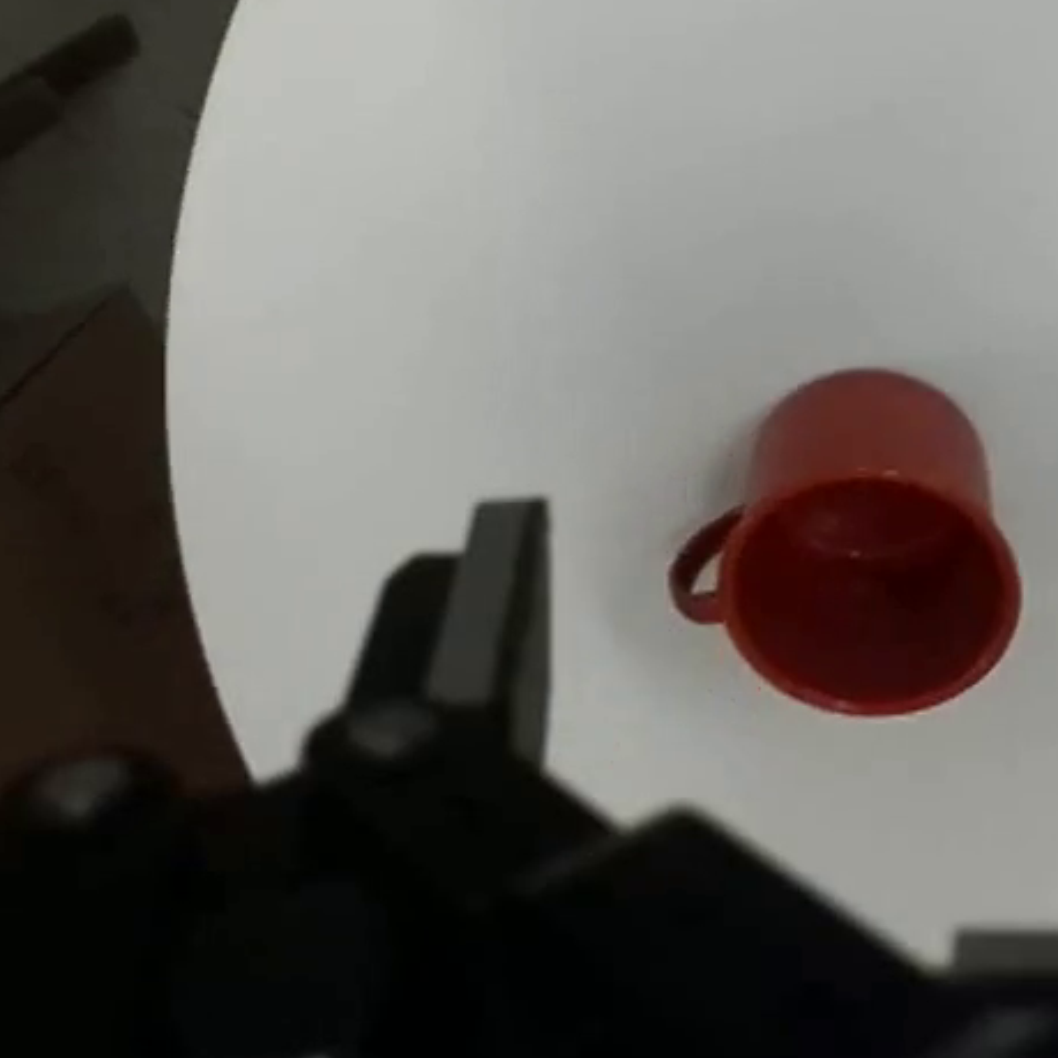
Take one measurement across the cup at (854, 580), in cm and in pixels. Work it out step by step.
Actual size ≈ 10.7 cm
Edge pixels: (784, 690), (963, 413)
Apparent size = √((963 - 784)² + (690 - 413)²) = 330 px
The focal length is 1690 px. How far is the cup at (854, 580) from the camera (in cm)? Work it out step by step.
Depth = focal length × actual size / apparent size = 1690 × 10.7 / 330 = 54.8 cm
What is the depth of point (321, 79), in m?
0.56
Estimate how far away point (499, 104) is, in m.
0.55
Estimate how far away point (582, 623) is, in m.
0.64
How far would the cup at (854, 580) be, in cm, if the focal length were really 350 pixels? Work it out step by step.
Depth = focal length × actual size / apparent size = 350 × 10.7 / 330 = 11.3 cm
